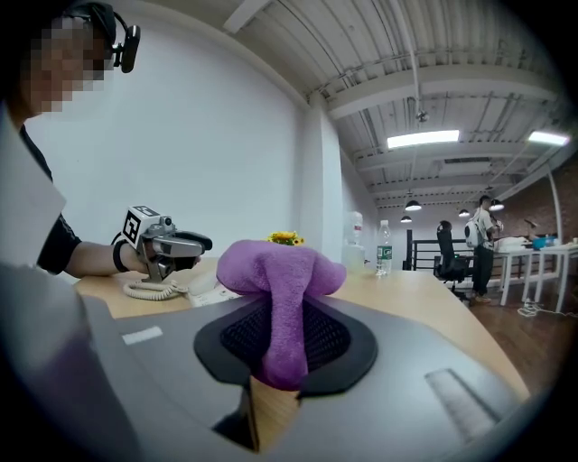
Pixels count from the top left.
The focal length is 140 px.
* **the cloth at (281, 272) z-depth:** 0.095 meters.
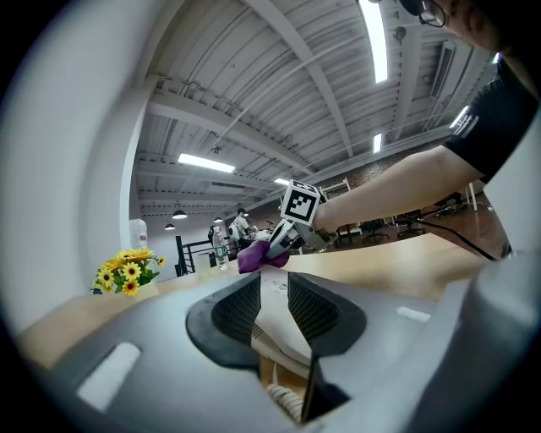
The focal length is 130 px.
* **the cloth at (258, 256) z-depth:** 0.291 meters.
